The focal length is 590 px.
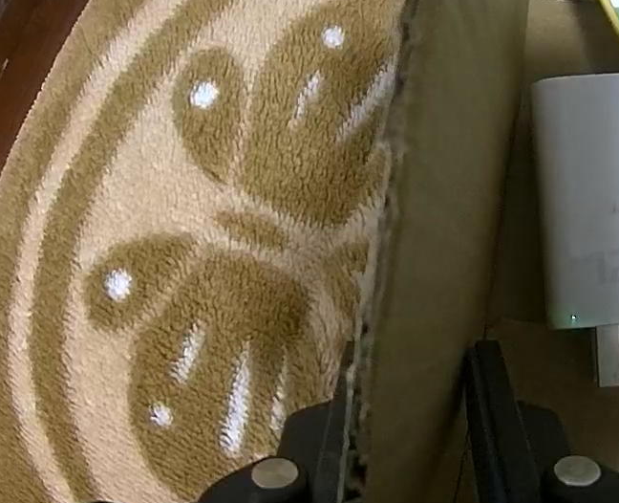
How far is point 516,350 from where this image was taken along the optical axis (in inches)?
5.85

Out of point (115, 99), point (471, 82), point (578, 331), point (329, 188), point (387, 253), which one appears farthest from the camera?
point (115, 99)

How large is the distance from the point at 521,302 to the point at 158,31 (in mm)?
178

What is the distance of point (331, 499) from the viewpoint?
7.9 cm

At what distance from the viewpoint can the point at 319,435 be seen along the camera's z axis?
0.307ft

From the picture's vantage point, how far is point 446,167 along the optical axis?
3.04 inches

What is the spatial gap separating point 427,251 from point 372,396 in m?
0.022

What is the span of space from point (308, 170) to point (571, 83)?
0.302ft

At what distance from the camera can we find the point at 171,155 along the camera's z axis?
21.4 centimetres

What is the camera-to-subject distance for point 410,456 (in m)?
0.083

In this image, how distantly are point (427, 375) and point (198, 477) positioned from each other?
5.31 inches

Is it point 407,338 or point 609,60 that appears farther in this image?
point 609,60

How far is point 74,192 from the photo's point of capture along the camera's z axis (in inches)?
9.09

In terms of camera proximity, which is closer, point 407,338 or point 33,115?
point 407,338

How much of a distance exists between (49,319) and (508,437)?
0.198 m

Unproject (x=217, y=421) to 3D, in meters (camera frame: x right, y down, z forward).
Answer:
(-0.032, 0.057, 0.192)

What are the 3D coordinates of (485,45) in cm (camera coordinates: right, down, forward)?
(2.9, -3.5, 9.2)

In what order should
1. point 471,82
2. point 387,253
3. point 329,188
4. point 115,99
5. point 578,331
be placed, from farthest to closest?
point 115,99 > point 329,188 > point 578,331 > point 471,82 > point 387,253

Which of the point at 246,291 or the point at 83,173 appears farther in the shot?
the point at 83,173

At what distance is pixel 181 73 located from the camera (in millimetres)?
220

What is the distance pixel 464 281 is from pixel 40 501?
21.0cm

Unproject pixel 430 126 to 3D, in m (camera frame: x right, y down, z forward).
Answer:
(0.014, -0.014, 0.066)

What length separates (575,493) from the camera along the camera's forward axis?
2.75 inches
